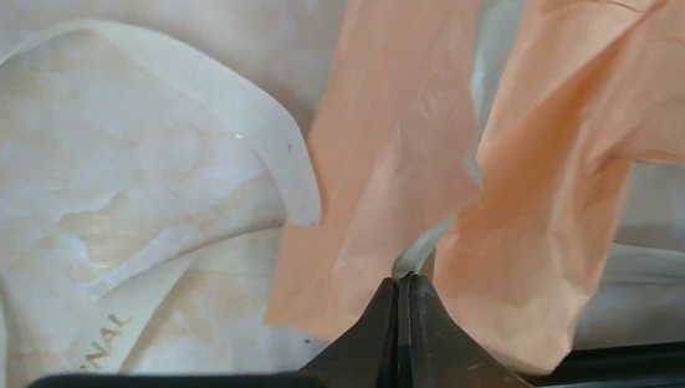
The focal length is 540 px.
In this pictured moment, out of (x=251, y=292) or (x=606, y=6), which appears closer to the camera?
(x=606, y=6)

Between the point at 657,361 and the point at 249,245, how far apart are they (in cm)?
19.5

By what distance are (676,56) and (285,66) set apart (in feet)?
0.565

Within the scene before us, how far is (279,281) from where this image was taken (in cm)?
24.2

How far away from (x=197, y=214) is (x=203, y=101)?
0.160ft

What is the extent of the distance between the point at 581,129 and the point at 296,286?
0.449 feet

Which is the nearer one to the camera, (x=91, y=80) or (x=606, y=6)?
(x=606, y=6)

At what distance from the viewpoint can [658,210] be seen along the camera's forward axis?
9.66 inches

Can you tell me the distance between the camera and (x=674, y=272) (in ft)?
0.808

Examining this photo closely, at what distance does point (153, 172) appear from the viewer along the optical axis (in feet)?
0.793

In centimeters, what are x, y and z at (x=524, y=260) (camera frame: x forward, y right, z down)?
(21.2, 7.4, 2.7)

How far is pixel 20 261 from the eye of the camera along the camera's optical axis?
0.242 metres

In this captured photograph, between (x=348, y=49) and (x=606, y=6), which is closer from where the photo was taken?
(x=606, y=6)

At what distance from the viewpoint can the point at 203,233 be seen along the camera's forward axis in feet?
0.797

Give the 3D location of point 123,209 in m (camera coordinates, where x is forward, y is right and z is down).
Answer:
(0.242, -0.093, 0.007)

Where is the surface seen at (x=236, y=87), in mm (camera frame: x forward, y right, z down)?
(241, -45, -46)

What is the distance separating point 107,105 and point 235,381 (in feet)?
0.757

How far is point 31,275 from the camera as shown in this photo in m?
0.242

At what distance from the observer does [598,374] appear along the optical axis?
22.4cm

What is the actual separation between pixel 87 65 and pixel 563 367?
9.67 inches

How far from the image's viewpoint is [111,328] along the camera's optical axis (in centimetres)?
24.2
